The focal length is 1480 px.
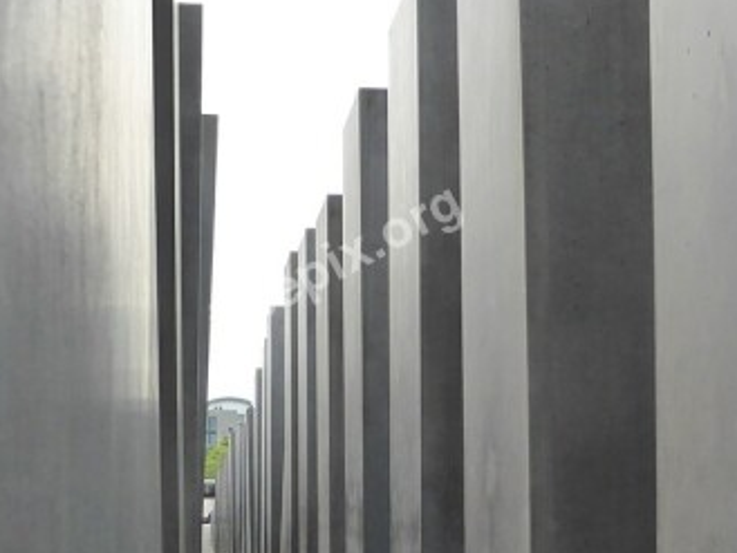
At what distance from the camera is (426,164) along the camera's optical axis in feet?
30.5

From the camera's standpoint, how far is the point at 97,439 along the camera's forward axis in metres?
1.37

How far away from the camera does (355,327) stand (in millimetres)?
12737

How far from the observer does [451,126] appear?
365 inches

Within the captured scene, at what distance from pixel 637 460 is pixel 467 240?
1783mm

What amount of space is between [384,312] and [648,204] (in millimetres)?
6633

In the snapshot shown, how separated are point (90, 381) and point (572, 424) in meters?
4.44

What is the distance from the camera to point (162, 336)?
4.11m

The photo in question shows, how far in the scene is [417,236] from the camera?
9.16 m

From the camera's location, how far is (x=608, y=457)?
221 inches

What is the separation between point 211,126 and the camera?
1249cm

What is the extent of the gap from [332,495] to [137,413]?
495 inches

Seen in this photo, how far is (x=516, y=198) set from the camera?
19.3 feet

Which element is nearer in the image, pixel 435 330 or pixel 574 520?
pixel 574 520

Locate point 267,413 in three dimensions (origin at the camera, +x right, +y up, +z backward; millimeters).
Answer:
(-1758, -2392, -25854)

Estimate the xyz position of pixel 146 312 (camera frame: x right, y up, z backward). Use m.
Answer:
(-0.35, -0.06, -2.33)

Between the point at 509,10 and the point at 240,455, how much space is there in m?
34.2

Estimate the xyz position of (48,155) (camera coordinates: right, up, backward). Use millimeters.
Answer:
(-223, 84, -1039)

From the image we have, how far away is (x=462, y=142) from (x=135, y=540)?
18.0 ft
